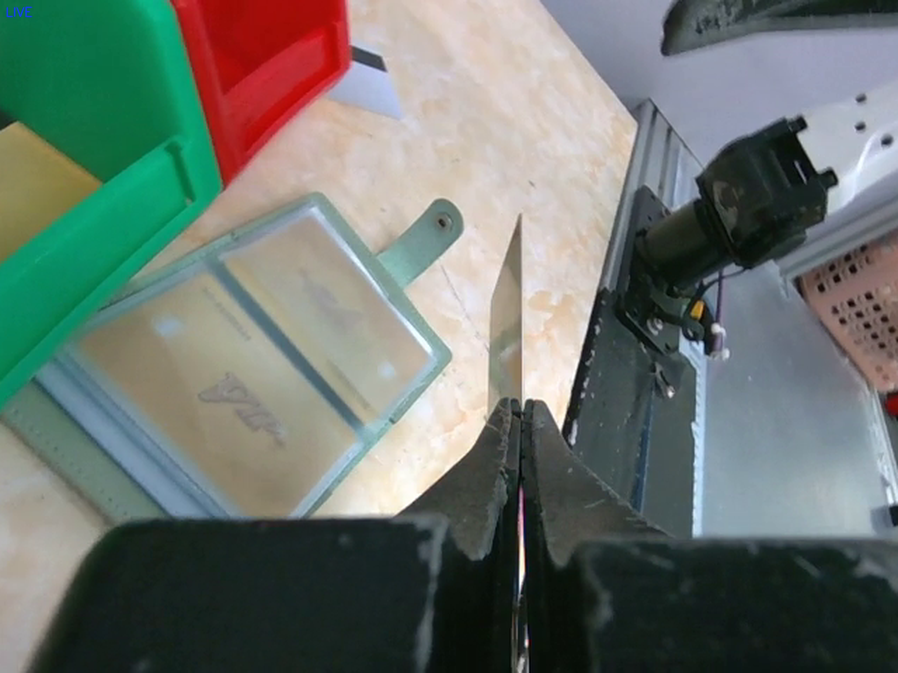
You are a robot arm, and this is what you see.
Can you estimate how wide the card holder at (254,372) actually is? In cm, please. 10.0
